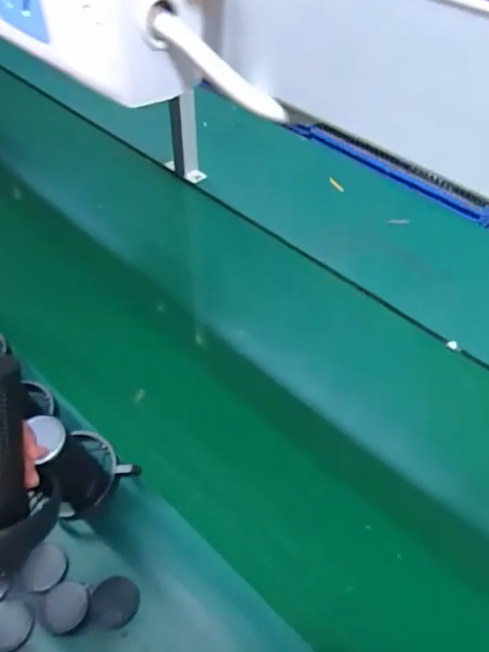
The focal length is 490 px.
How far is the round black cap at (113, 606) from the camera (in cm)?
54.8
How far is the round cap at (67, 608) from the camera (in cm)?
53.5
